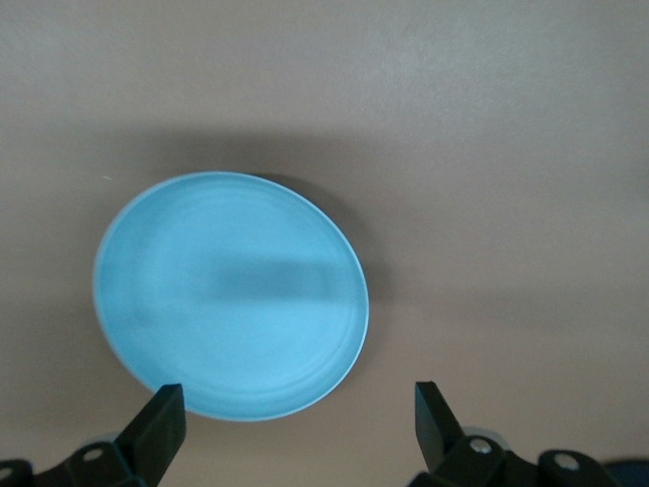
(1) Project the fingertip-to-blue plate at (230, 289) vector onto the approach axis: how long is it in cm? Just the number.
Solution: 14.6
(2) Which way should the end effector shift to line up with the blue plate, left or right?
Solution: left
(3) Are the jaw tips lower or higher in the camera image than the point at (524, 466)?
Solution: higher
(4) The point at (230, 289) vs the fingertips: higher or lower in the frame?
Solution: higher
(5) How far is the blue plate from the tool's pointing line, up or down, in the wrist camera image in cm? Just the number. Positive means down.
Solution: -0.8
